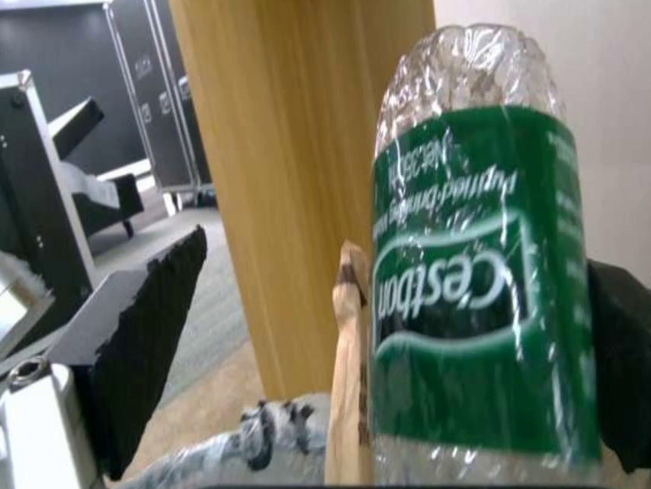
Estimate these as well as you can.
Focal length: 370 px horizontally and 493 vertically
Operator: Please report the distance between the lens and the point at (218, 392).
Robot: 82.4 centimeters
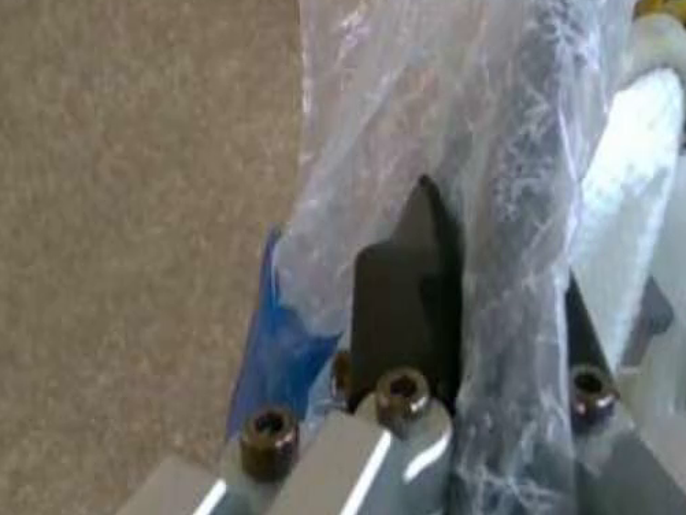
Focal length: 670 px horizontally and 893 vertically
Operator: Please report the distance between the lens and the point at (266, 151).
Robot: 43.0 centimeters
